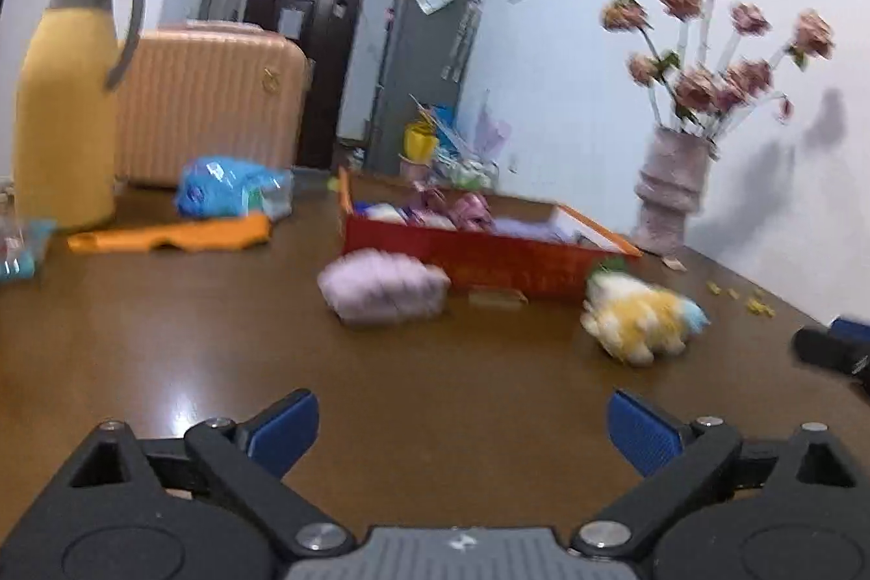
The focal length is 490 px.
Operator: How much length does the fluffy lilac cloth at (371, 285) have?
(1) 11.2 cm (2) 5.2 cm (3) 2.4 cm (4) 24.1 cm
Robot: (1) 11.2 cm
